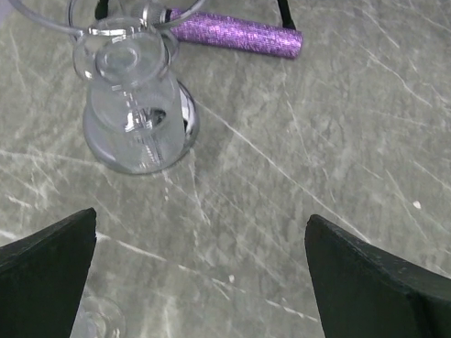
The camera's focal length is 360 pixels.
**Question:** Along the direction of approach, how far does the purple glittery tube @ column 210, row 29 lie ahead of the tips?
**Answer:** 389 mm

